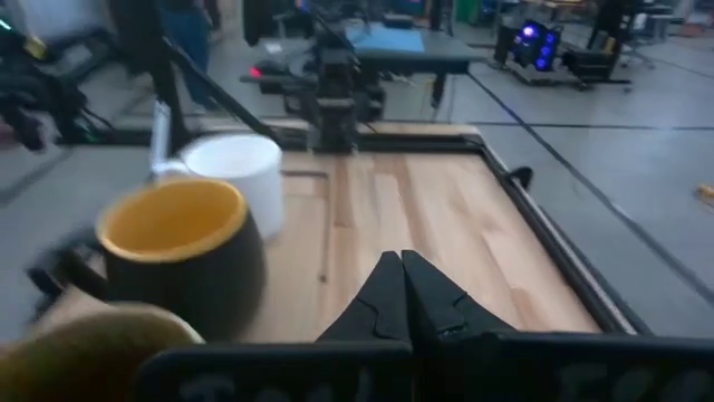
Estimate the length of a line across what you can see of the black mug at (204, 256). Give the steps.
Actual span ≈ 11.0 cm
Edge pixels: (101, 216), (264, 279)
Apparent span = √((264 − 101)² + (279 − 216)²) = 175 px
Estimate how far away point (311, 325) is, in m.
0.298
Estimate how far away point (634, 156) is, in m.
3.077
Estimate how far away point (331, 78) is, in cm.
66.4
